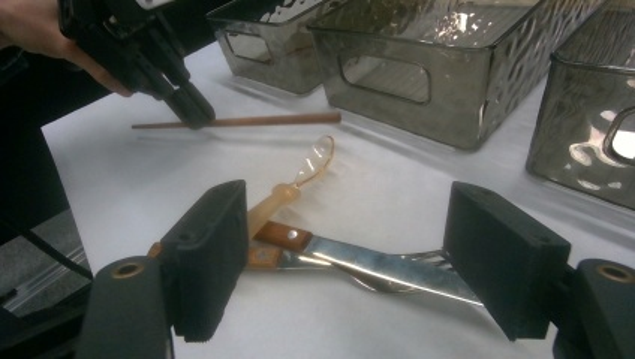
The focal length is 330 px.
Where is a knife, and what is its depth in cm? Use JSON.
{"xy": [414, 272], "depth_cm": 16.6}
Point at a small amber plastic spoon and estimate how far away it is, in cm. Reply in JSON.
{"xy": [285, 192], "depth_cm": 21.4}
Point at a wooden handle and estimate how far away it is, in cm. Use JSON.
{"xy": [288, 237], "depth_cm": 19.7}
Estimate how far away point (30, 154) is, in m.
1.010
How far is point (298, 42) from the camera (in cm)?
30.6
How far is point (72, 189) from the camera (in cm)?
31.9
